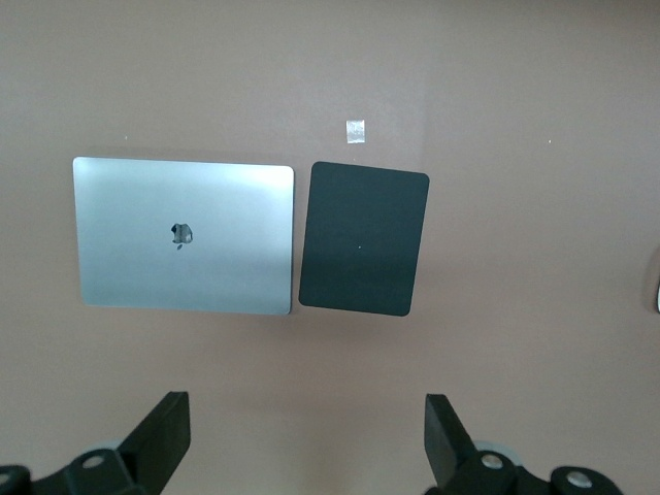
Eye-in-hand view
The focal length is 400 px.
[INFO] approach-axis distance from the jaw tips to the laptop at pixel x=193, y=236: 40 centimeters
[INFO] fingertip line-up move for the laptop at pixel x=193, y=236: left by 18 centimeters, then up by 5 centimeters
